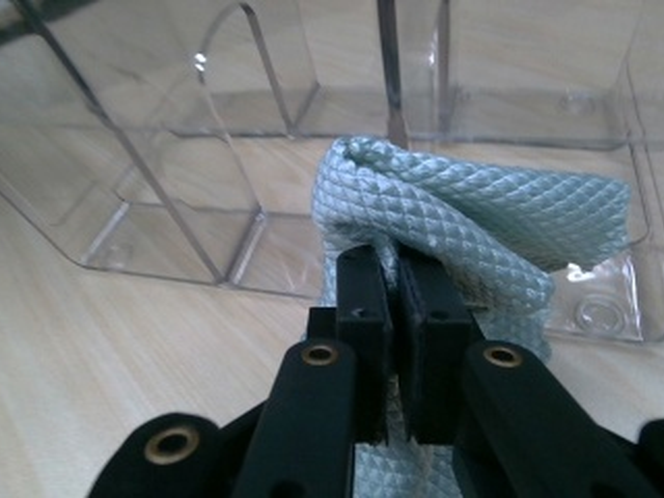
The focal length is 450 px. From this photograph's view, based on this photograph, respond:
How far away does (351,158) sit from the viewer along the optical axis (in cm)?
10.0

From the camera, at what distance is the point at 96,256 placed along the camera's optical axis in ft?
0.708

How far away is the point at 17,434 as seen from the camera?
0.534ft

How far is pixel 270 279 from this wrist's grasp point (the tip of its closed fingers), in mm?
85

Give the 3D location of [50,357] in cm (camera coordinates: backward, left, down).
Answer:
(-18.2, 11.3, 4.4)

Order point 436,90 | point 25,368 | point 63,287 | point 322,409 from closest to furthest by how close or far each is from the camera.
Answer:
1. point 322,409
2. point 25,368
3. point 63,287
4. point 436,90

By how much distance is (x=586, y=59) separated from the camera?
9.99 inches

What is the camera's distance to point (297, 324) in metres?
0.172

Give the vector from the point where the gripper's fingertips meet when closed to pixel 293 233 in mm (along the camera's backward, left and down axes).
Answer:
(-92, 28, -14)

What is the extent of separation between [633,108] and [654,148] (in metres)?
0.031

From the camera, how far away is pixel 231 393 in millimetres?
159

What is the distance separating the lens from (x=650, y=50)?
0.815 feet

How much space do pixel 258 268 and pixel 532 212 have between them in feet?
0.406

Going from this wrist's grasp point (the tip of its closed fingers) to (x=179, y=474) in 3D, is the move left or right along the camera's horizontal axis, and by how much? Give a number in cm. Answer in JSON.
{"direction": "left", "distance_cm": 2.8}

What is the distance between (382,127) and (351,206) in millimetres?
159

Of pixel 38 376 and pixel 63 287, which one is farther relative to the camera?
pixel 63 287

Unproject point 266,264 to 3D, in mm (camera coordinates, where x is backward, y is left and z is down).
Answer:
(-195, 28, 7)

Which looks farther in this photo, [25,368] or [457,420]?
[25,368]

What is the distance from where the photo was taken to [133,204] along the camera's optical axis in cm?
23.7

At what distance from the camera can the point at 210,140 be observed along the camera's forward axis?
0.262 metres

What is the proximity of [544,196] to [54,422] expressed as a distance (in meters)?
0.177

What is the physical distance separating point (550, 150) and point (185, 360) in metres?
0.186

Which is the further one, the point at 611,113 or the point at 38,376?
the point at 611,113

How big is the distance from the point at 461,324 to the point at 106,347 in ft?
0.519

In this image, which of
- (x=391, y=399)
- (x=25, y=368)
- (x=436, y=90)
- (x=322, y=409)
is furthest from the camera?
(x=436, y=90)

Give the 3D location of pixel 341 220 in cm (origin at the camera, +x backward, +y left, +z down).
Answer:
(-9.9, -0.2, -0.6)

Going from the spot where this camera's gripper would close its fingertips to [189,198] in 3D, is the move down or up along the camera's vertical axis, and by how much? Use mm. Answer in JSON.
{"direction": "up", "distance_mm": 33}
